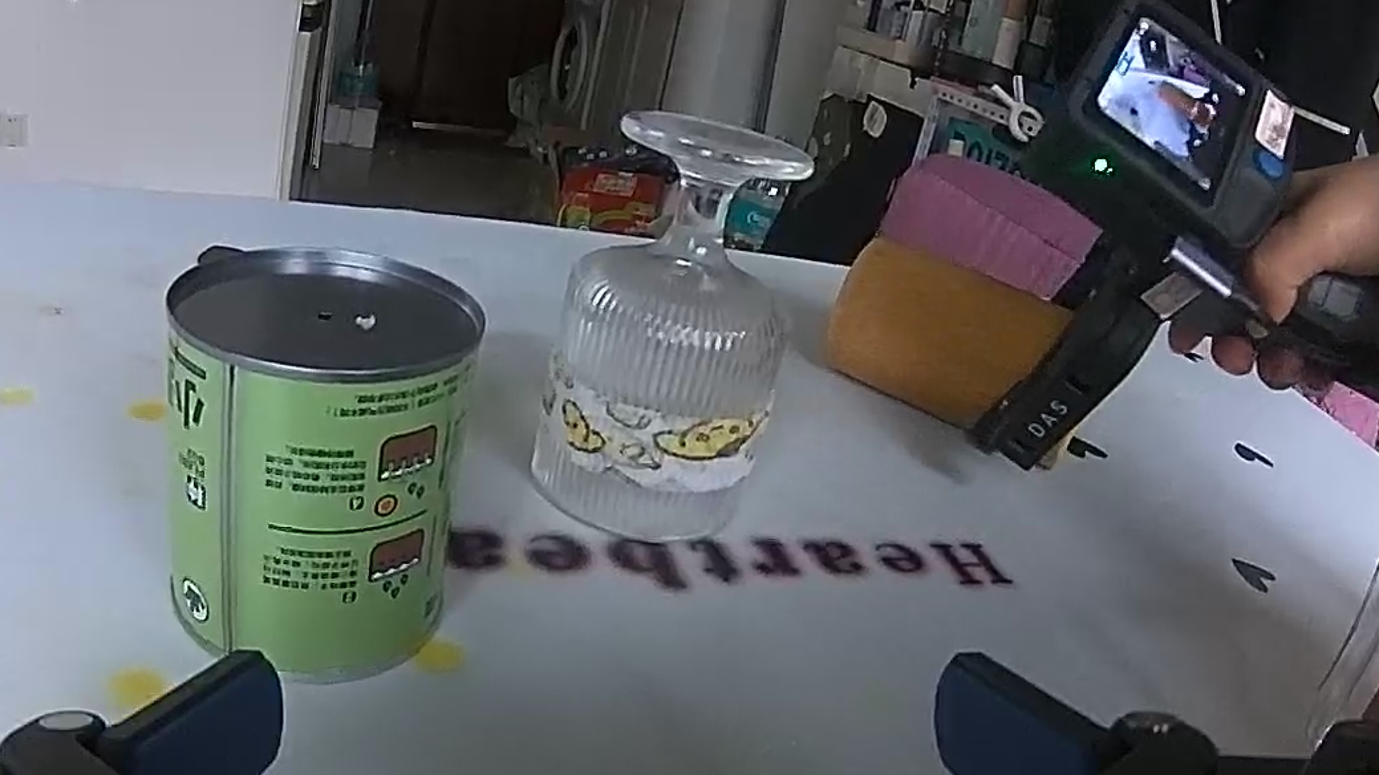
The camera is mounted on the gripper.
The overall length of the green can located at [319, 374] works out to 10.5 cm.
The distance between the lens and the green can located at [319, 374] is 18.9 cm.
